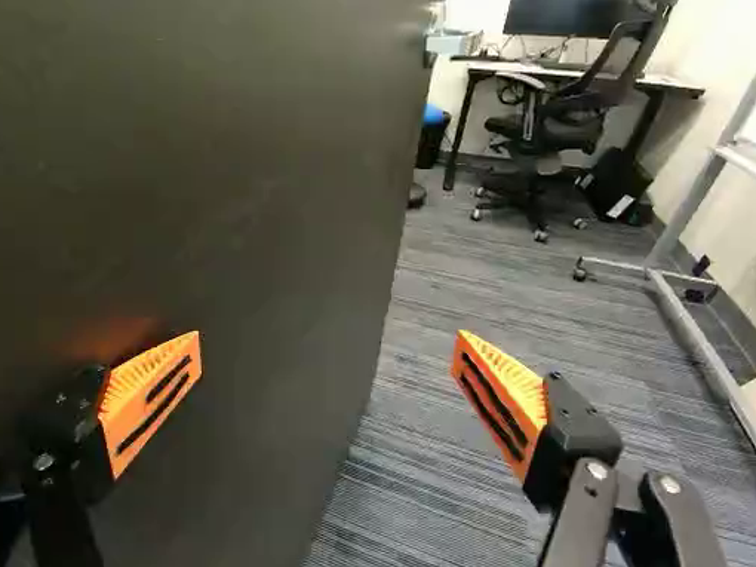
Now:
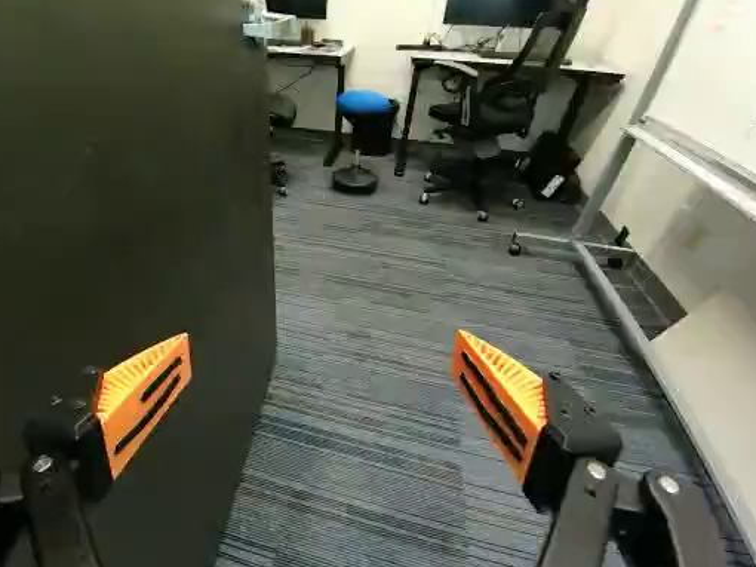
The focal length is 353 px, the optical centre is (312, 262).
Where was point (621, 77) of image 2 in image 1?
[701, 93]
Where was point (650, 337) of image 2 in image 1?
[740, 382]
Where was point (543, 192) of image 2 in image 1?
[609, 213]
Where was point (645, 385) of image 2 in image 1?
[734, 437]
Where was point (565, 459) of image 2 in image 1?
on the gripper
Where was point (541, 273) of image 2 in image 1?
[610, 303]
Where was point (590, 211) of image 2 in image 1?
[669, 237]
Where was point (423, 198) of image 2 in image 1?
[475, 214]
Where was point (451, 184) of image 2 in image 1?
[506, 201]
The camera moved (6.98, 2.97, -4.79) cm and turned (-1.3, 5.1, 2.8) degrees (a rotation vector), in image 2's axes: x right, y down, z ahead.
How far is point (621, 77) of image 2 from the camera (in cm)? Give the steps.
In image 1: (701, 93)
Lens distortion: too large to triangulate
Depth by eye ≈ 209.1 cm
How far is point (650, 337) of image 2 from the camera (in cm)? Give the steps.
In image 1: (740, 382)
Lens distortion: too large to triangulate
Depth by eye ≈ 140.2 cm
